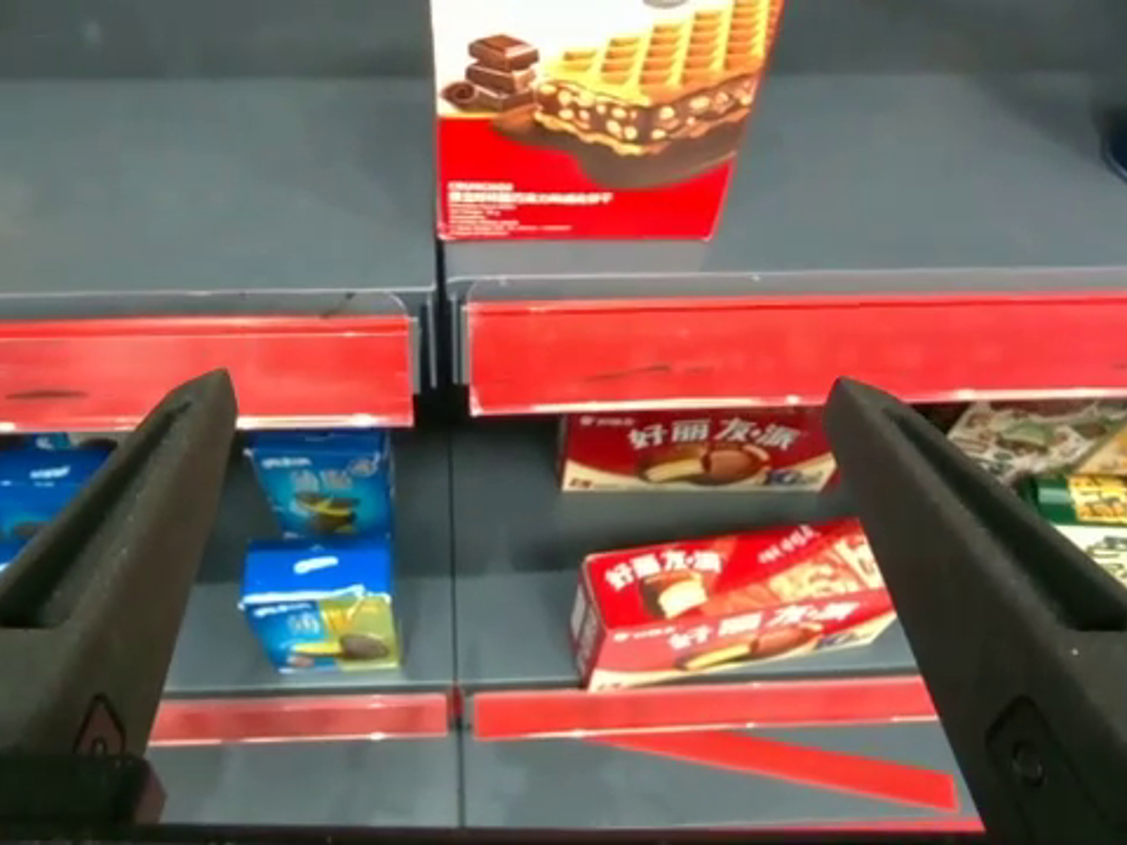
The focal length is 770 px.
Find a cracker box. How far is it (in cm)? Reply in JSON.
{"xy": [595, 92], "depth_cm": 22.4}
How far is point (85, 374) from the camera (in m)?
0.26
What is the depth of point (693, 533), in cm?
66.8
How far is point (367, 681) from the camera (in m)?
0.59
